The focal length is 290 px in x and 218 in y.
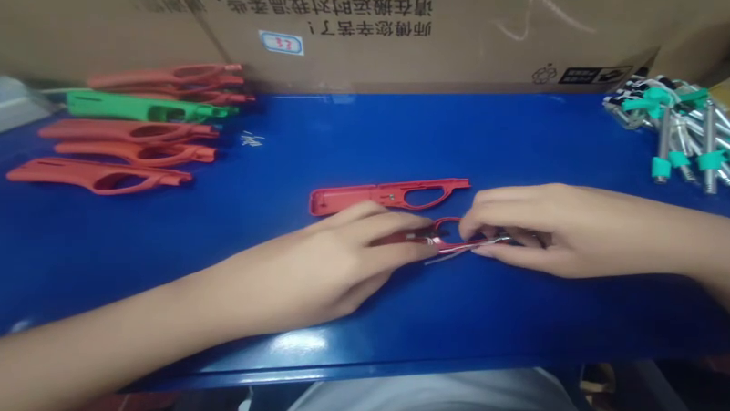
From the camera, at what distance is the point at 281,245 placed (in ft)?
0.604

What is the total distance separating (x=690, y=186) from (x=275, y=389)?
56.8 cm

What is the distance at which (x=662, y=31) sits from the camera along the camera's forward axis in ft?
0.894

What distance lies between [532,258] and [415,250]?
0.258 ft

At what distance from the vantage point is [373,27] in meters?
0.301

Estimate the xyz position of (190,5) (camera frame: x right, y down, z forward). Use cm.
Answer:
(-16.5, -25.7, 30.8)

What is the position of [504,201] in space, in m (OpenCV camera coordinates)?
(0.092, -0.003, 0.180)

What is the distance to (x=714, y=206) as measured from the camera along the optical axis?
240mm

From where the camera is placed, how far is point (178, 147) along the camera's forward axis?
13.30 inches

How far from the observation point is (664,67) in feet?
1.017

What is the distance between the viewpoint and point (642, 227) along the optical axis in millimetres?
138

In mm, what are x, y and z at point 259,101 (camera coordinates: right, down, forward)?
(-134, -179, 404)

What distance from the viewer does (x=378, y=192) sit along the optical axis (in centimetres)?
28.1

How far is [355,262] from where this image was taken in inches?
6.84

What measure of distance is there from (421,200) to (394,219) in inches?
3.04

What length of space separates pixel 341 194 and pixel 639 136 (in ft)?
1.241

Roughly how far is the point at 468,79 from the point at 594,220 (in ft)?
1.000
